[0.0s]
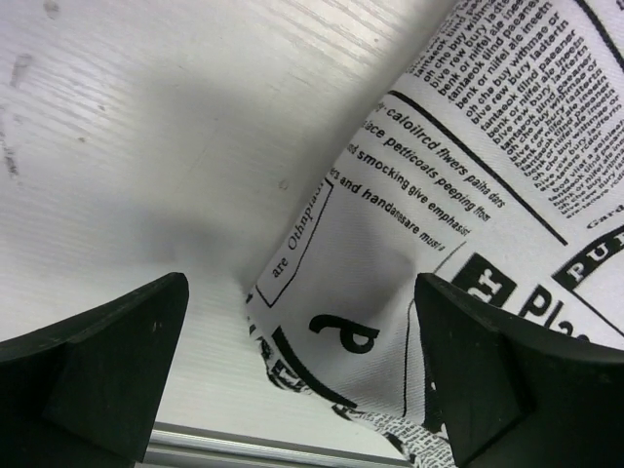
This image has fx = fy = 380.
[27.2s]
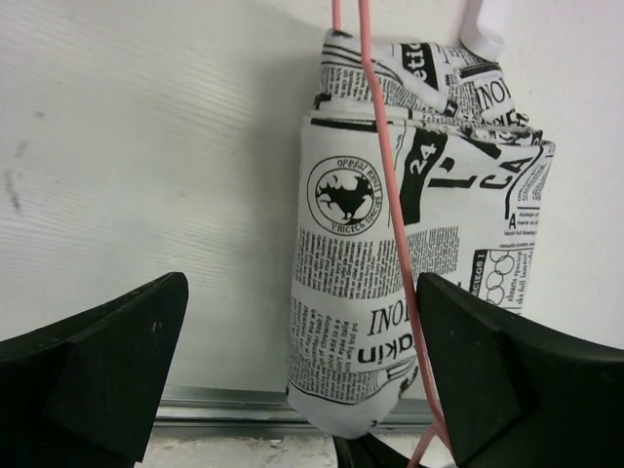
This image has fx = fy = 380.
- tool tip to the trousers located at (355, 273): 8.6 cm
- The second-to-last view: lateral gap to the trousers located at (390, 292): Right 3.7 cm
